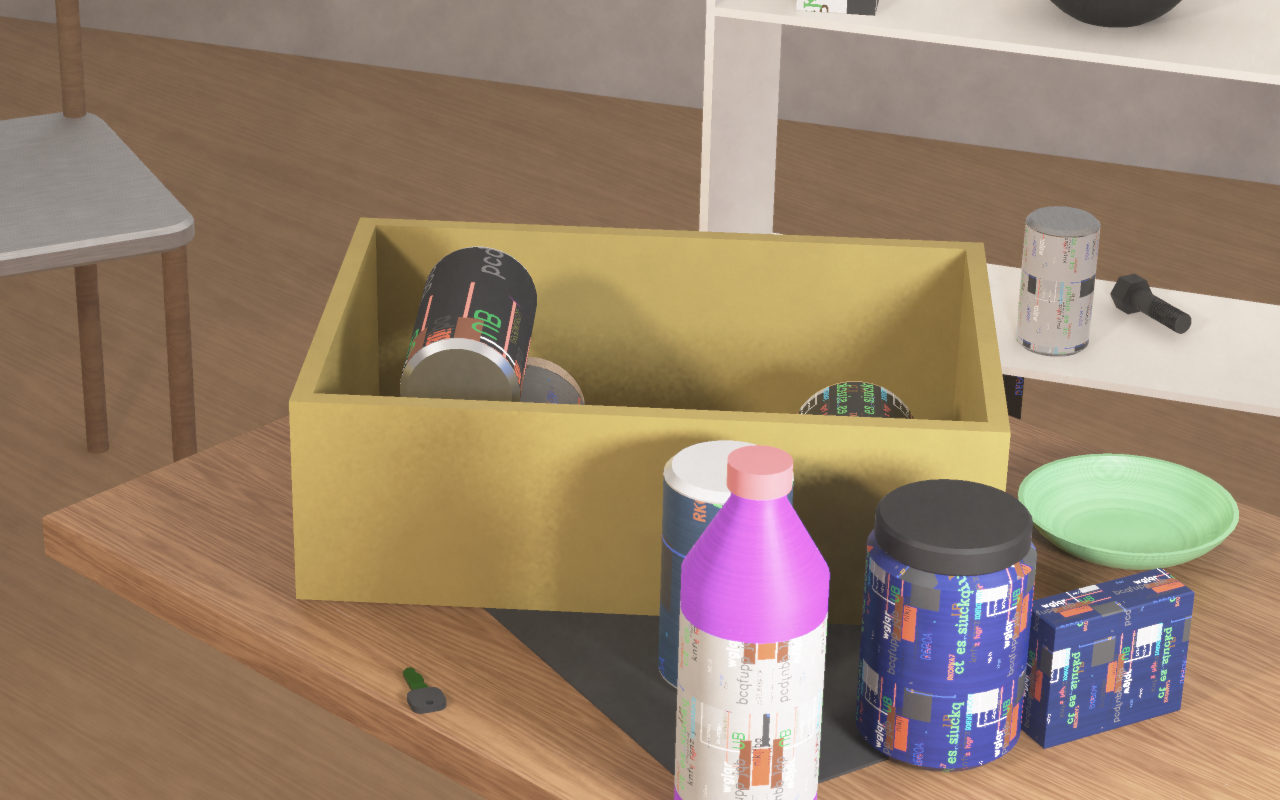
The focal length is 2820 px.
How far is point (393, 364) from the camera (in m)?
1.752
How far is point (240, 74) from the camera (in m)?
4.989
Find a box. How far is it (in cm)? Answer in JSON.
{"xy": [1106, 657], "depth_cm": 141.7}
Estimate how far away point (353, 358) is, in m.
1.642
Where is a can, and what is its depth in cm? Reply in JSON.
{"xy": [472, 329], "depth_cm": 153.4}
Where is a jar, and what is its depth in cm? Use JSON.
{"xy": [945, 624], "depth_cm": 135.6}
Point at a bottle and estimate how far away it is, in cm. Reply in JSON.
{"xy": [751, 644], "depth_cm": 128.6}
